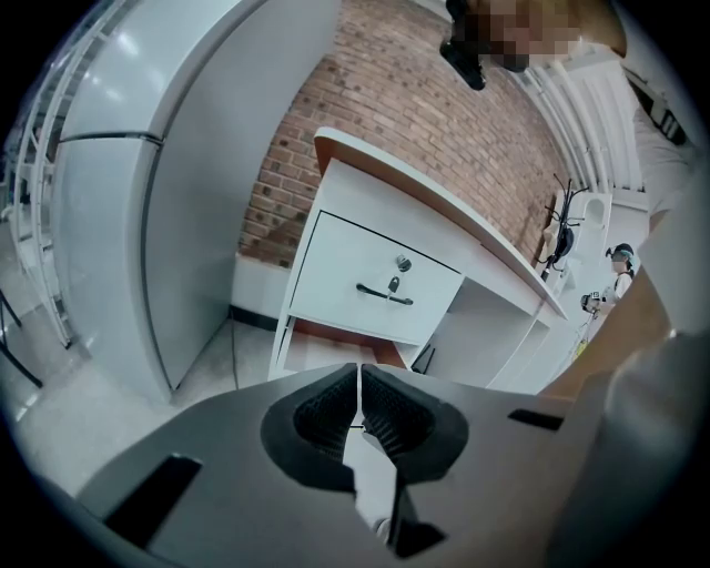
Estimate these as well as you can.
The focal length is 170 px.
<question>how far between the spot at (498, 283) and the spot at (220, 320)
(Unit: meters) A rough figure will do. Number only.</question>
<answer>1.07</answer>
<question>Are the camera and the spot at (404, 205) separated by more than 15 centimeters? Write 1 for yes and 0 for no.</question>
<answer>1</answer>
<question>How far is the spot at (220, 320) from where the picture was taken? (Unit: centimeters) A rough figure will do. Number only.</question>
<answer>65</answer>
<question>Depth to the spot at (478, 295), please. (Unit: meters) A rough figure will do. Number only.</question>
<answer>0.76</answer>
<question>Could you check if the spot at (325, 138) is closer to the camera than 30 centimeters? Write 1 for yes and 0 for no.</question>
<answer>1</answer>
